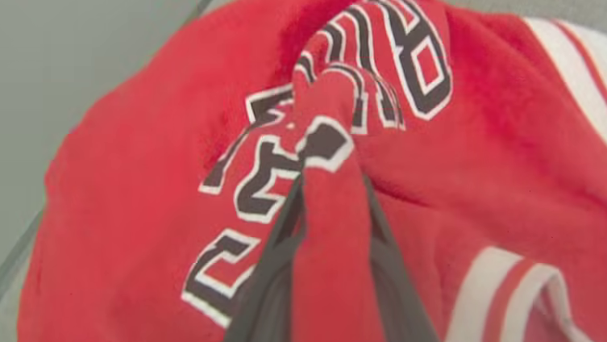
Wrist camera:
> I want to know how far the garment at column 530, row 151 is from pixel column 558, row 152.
Around 0.010 m.
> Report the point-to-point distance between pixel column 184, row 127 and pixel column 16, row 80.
They're about 0.347 m apart.
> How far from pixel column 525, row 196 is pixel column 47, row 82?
Just about 0.491 m.
